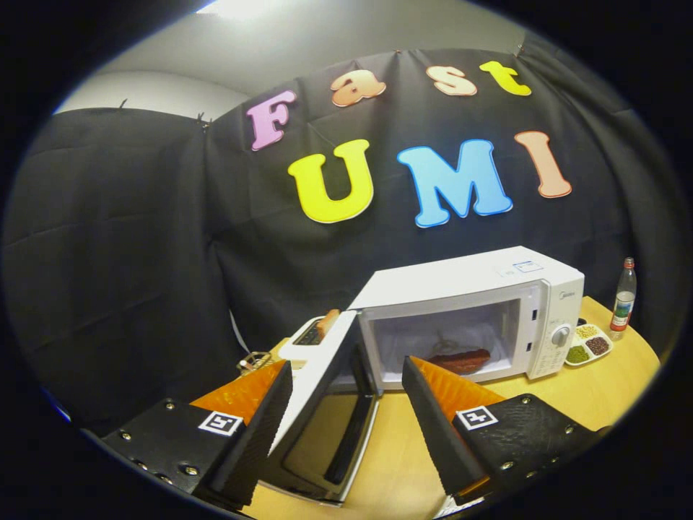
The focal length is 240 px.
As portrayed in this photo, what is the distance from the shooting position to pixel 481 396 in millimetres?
82

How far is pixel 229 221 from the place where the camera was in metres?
0.883

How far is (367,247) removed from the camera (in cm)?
78.0

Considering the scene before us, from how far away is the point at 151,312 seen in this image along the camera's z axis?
0.608 meters

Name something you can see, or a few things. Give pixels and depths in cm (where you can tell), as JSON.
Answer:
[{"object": "white microwave", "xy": [490, 303]}, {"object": "white appliance", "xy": [310, 338], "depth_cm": 44.9}, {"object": "glass bottle", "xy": [624, 299]}, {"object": "wooden table", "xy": [585, 397]}]

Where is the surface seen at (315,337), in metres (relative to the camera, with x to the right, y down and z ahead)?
(-0.063, 0.179, 0.450)

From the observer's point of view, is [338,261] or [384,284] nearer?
[384,284]

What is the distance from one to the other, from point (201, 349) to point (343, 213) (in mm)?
817

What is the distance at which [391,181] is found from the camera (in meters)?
0.723

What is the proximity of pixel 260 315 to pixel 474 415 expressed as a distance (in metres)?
0.969

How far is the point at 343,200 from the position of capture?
2.559 ft

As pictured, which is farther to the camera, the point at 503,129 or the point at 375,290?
the point at 503,129

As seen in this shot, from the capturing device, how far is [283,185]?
835 mm

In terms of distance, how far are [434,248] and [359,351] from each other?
499 mm

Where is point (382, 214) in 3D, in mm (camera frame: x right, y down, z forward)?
(116, -171, 749)

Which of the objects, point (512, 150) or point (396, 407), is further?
point (512, 150)

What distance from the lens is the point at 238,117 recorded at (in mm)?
850

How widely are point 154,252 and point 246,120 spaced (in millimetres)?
773
